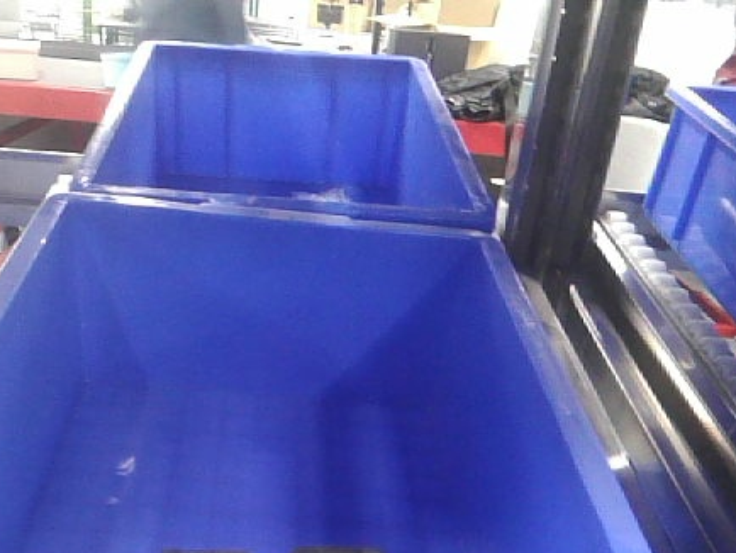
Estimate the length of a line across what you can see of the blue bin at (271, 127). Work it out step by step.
Actual size ≈ 35.3 cm
Edge pixels: (108, 111), (464, 146)
Size in pixels = √((464 - 108)² + (146 - 111)²) = 358 px
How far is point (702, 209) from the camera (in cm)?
101.8
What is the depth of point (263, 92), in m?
1.048
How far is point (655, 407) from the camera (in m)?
0.811
